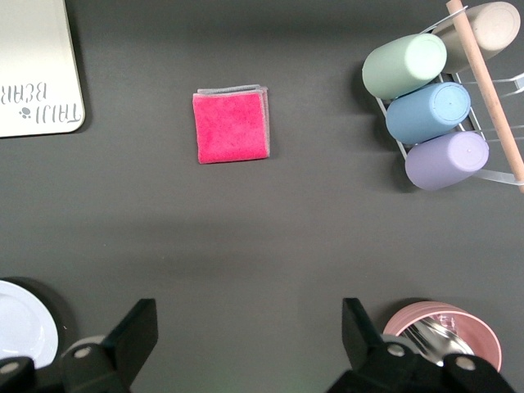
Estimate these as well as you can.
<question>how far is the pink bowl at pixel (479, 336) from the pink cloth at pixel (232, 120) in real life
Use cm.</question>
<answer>Estimated: 55.0 centimeters.</answer>
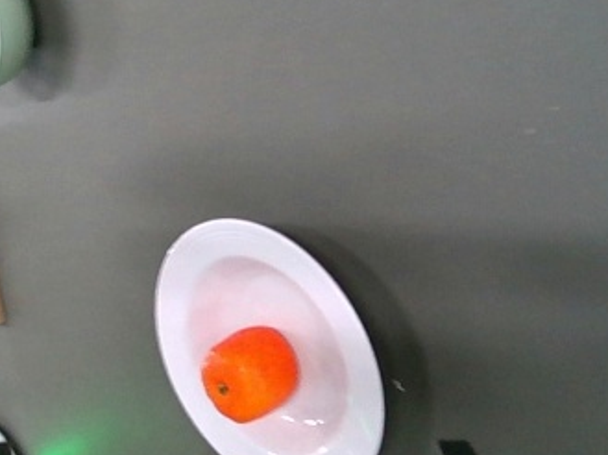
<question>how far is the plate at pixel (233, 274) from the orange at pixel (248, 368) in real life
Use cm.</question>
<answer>Estimated: 7.3 centimeters.</answer>
